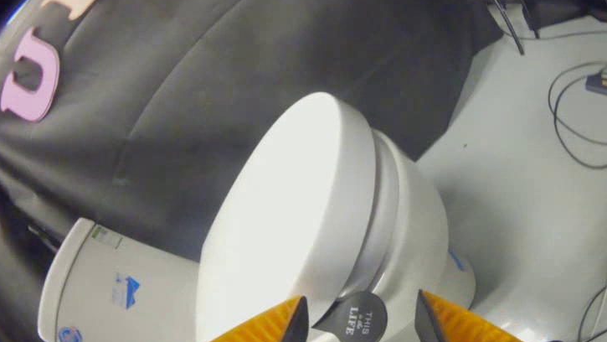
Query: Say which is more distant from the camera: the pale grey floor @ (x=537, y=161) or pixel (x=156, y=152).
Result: Pixel (x=156, y=152).
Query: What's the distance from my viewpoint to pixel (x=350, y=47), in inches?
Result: 15.7 inches.
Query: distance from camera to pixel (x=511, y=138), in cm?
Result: 37.6 centimetres.
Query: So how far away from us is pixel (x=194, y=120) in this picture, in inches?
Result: 16.0 inches.
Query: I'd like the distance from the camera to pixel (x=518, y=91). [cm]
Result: 41.4 centimetres.
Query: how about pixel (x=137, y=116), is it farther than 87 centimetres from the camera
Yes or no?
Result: No.
